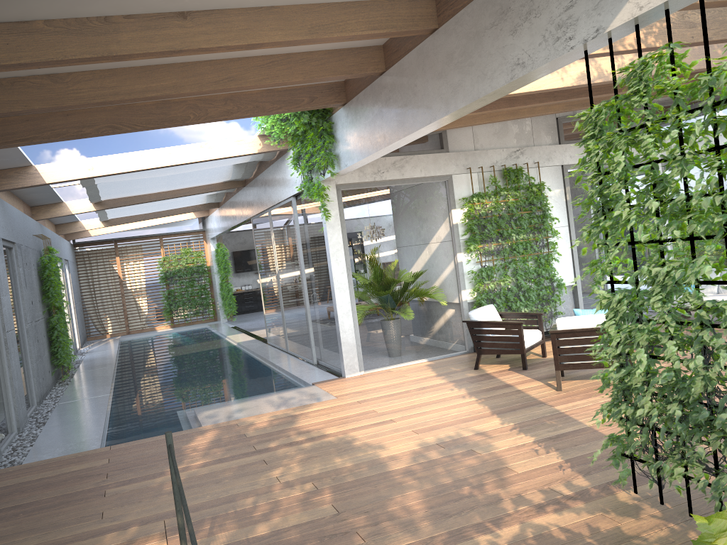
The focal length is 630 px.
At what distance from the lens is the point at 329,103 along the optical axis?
720cm

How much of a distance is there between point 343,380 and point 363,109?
12.0ft

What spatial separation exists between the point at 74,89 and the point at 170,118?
1.44m

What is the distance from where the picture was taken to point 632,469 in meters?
3.80

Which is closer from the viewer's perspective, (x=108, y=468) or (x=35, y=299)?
(x=108, y=468)

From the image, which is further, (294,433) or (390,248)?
(390,248)

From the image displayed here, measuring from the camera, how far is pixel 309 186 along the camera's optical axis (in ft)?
27.9

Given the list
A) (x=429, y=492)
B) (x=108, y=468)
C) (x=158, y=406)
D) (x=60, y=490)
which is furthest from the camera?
(x=158, y=406)

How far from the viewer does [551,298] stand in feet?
31.7

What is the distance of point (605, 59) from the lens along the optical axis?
294 inches

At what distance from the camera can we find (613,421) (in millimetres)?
3939

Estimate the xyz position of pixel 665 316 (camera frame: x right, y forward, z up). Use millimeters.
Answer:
(1613, 3362, -237)

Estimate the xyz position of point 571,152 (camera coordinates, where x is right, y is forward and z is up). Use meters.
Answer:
(3.31, 10.00, 1.90)

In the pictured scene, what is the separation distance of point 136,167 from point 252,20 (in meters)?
5.00

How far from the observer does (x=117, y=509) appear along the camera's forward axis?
4727mm

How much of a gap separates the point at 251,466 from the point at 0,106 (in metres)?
3.56

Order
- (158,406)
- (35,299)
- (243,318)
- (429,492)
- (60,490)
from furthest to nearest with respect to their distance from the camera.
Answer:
1. (243,318)
2. (35,299)
3. (158,406)
4. (60,490)
5. (429,492)

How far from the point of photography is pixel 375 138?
6563mm

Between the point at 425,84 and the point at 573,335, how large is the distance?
2.95 m

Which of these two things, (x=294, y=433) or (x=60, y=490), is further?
(x=294, y=433)

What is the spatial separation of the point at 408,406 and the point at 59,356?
7390 mm

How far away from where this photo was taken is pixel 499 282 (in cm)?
935

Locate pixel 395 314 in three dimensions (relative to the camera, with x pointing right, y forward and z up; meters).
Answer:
(0.46, 8.98, -0.60)
